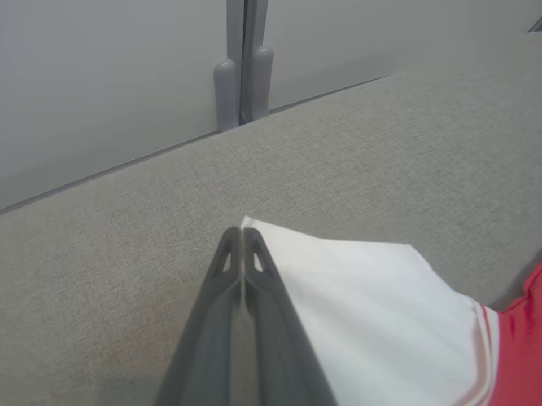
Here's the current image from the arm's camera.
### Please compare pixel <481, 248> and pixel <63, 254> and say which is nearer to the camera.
Should be pixel <63, 254>.

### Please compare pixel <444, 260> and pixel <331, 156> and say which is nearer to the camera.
Should be pixel <444, 260>.

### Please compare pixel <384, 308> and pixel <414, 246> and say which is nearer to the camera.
Should be pixel <384, 308>.

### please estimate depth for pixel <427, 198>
It's about 22.8 cm away.

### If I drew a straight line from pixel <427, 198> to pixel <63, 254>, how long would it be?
Estimated: 26.8 cm.

